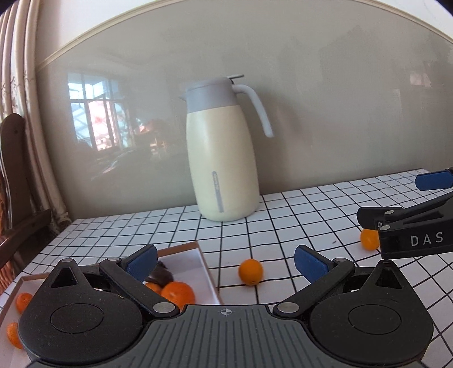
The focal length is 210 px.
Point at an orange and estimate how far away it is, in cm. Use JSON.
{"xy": [250, 269], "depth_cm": 24.7}
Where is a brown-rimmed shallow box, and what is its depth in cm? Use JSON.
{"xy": [184, 261], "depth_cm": 28.1}
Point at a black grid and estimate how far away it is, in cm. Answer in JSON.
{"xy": [316, 217], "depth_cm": 37.2}
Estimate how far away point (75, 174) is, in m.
0.544
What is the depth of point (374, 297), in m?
0.056
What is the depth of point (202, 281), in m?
0.265
